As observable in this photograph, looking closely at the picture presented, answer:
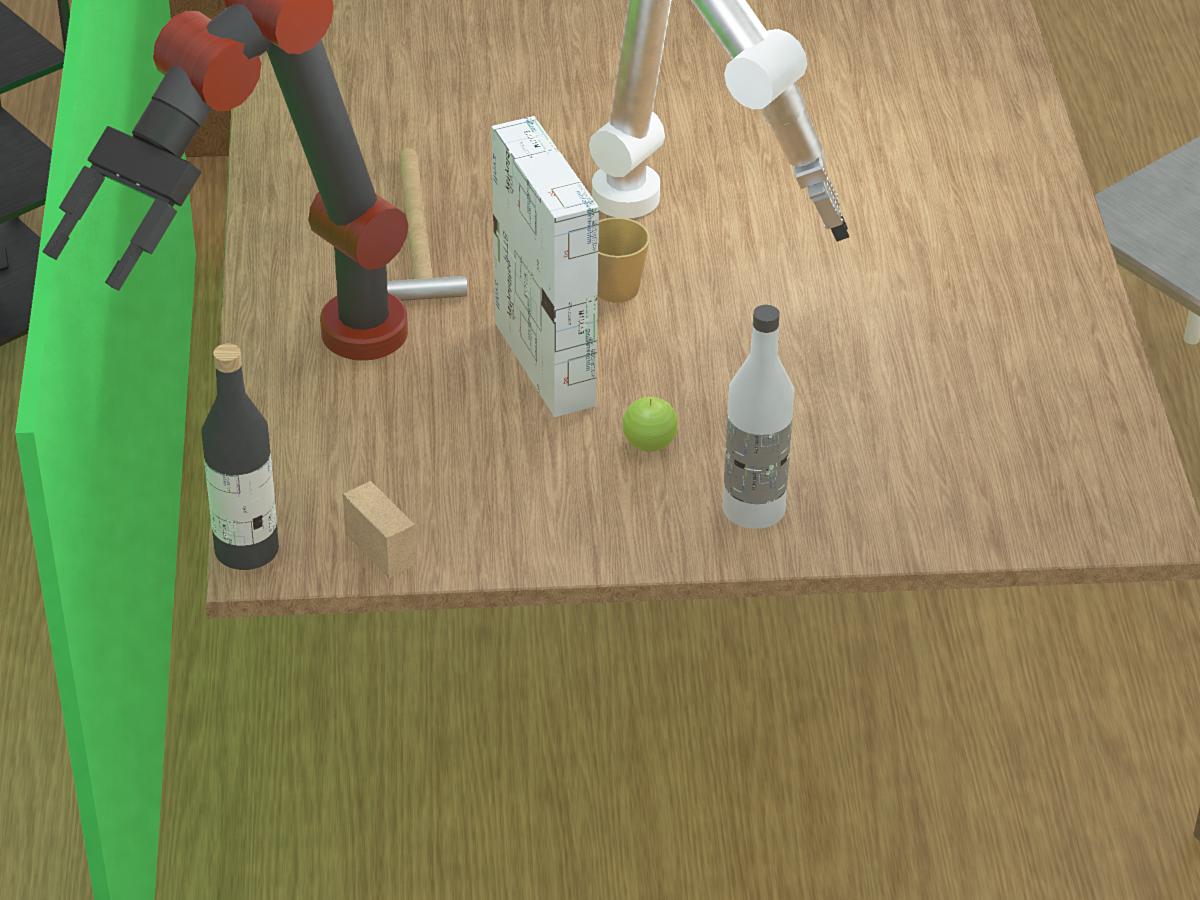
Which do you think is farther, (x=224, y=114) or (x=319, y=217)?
(x=224, y=114)

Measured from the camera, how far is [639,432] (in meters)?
3.451

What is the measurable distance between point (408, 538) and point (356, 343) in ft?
1.264

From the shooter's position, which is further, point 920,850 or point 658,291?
point 920,850

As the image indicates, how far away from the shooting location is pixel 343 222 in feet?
11.435

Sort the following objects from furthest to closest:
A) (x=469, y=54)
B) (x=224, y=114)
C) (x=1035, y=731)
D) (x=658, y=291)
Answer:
(x=224, y=114)
(x=1035, y=731)
(x=469, y=54)
(x=658, y=291)

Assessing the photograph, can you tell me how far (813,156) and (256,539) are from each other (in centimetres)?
85.0

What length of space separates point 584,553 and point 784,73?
632mm

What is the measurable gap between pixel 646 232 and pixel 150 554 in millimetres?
1042

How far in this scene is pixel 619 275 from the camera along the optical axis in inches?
144.40

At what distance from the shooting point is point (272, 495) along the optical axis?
329.0 cm

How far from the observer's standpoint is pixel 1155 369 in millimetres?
5074

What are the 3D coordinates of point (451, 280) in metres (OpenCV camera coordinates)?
(-0.193, -0.221, 3.696)

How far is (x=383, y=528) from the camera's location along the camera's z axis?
3286 millimetres

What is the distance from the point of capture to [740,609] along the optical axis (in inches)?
181.54

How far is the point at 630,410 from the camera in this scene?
3465 mm

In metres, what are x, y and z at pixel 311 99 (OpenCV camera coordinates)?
(-0.337, -0.410, 3.317)
